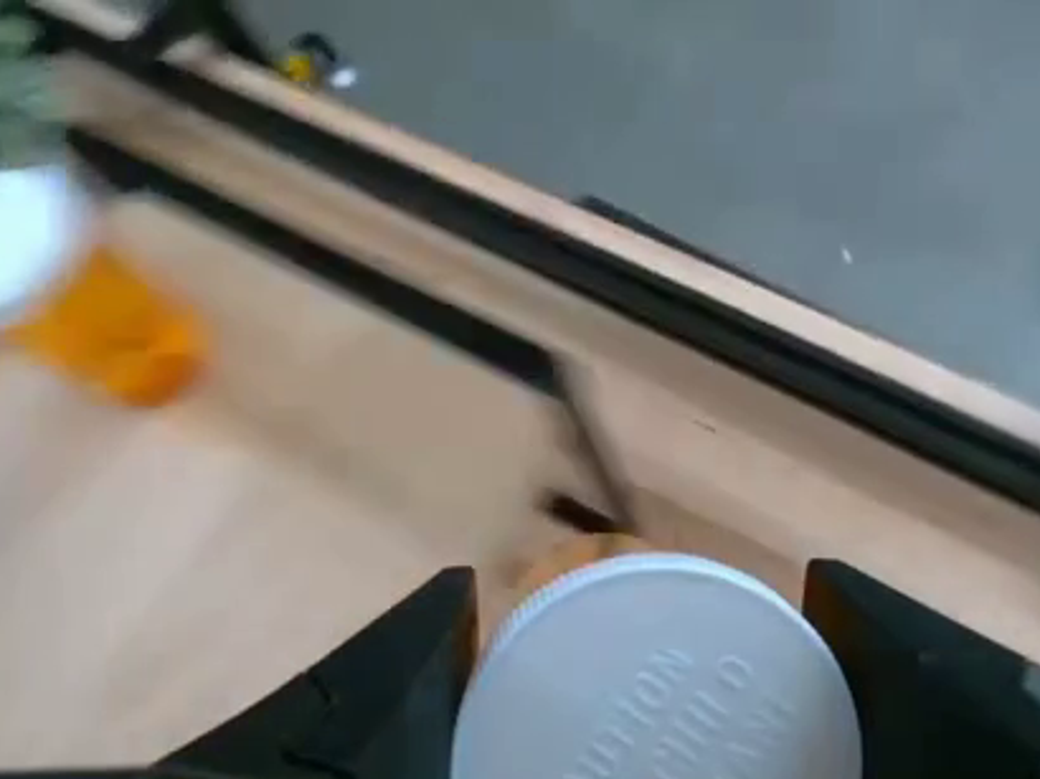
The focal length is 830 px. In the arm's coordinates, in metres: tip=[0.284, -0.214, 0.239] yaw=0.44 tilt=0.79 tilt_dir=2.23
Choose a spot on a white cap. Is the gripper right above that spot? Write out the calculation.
White cap: pixel (655, 739)
Going straight down, the gripper lands at: (649, 596)
Error right in the picture ≈ 0.002 m
Error up in the picture ≈ -0.020 m
Picture right, in the arm's axes = (cos(yaw), sin(yaw)) = (cos(0.44), sin(0.44)) = (0.905, 0.426)
Picture up, in the arm's axes = (-sin(yaw), cos(yaw)) = (-0.426, 0.905)
Move = error right × picture right + error up × picture up = 0.002 × (0.905, 0.426) + (-0.020) × (-0.426, 0.905) = (0.010, -0.017) m
Target = tip + move = (0.284, -0.214) + (0.010, -0.017) = (0.294, -0.231) m
Length of the move = √(0.010² + (-0.017)²) = 0.01972 m
Lined up (within 0.02 m)? 0.01972 < 0.02, so yes
